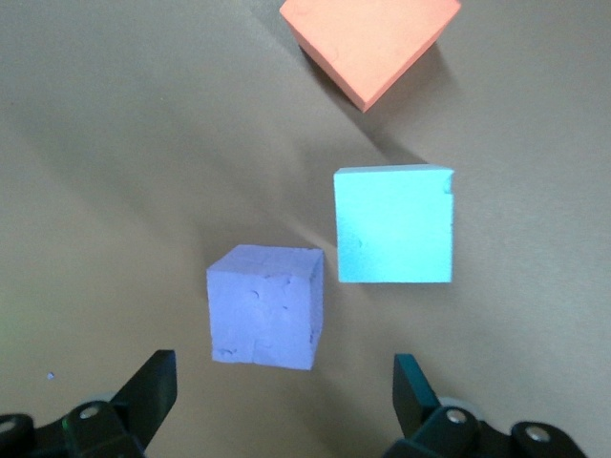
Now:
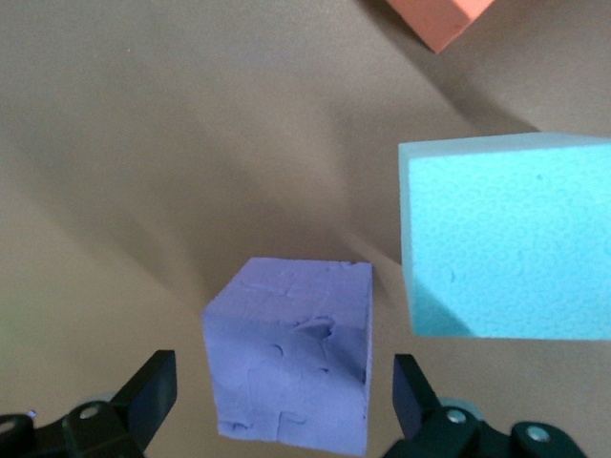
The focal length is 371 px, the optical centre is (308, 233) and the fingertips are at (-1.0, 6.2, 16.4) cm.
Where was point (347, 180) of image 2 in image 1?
[307, 192]
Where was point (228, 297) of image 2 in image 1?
[224, 263]
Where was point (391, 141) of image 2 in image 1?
[336, 166]
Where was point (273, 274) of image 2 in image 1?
[254, 253]
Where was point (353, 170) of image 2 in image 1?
[311, 185]
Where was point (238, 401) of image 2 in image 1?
[227, 332]
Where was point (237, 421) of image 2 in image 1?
[225, 348]
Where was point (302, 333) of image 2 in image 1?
[271, 282]
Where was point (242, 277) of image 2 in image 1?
[233, 253]
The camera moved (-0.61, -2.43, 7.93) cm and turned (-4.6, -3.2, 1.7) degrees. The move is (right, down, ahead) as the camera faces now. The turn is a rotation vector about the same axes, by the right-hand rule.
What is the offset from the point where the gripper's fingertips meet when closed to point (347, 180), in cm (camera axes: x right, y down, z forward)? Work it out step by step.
Same point in image 1: (307, 192)
Lens distortion: small
Without the rotation = (307, 192) rotated by (4.6, 3.2, -1.7) degrees = (326, 161)
Shift in x = 326 − 347 = -21 px
Pixels from centre = 326 − 308 = 18 px
Depth = (focal length × move right − pixels from centre × move ahead) / shift = (371 × (-0.61) − 18 × 7.93) / (-21) = (-226.31 − 142.74) / (-21) = -369.05 / (-21) = 17.6 cm
Right of the camera = (x − centre x) × depth / focal length = (347 − 308) × 17.6 / 371 = 1.9 cm
Down from the camera = (y − centre y) × depth / focal length = (180 − 233) × 17.6 / 371 = -2.5 cm
From the fingertips = (right, down, depth) − fingertips = (1.9, -2.5, 17.6) − (-1.0, 6.2, 16.4) = (2.9, -8.7, 1.2) cm
Between the fingers? no
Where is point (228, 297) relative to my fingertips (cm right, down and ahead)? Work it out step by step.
Same point in image 1: (224, 263)
Lens distortion: small
Without the rotation = (224, 263) rotated by (4.6, 3.2, -1.7) degrees = (246, 235)
Shift in y = 235 − 297 = -62 px
Pixels from centre = 235 − 233 = 2 px
Depth = (focal length × move down − pixels from centre × move ahead) / shift = (371 × (-2.43) − 2 × 7.93) / (-62) = (-901.53 − 15.86) / (-62) = -917.39 / (-62) = 14.8 cm
Right of the camera = (x − centre x) × depth / focal length = (228 − 308) × 14.8 / 371 = -3.2 cm
Down from the camera = (y − centre y) × depth / focal length = (297 − 233) × 14.8 / 371 = 2.6 cm
From the fingertips = (right, down, depth) − fingertips = (-3.2, 2.6, 14.8) − (-1.0, 6.2, 16.4) = (-2.2, -3.6, -1.6) cm
Between the fingers? no
